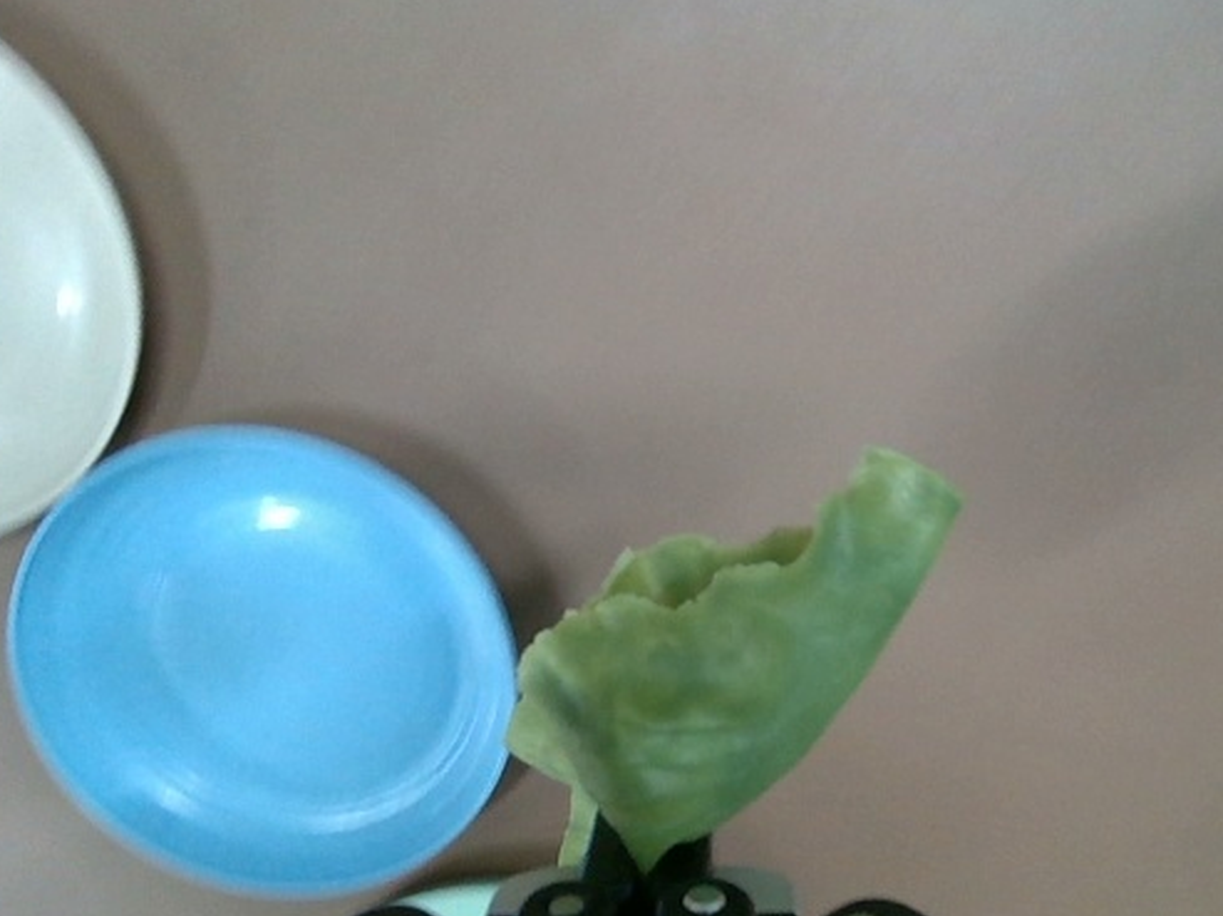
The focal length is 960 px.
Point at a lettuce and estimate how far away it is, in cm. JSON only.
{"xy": [730, 678], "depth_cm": 13.6}
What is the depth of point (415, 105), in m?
0.338
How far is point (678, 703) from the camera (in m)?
0.135
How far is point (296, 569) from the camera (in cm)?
37.7
